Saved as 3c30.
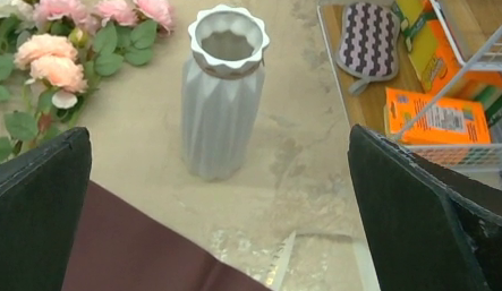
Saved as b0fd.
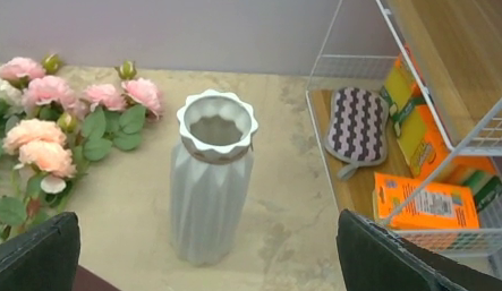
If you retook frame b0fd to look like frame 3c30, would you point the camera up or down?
down
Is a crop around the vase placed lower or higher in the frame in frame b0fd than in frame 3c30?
lower
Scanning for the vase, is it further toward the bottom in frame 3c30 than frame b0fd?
no
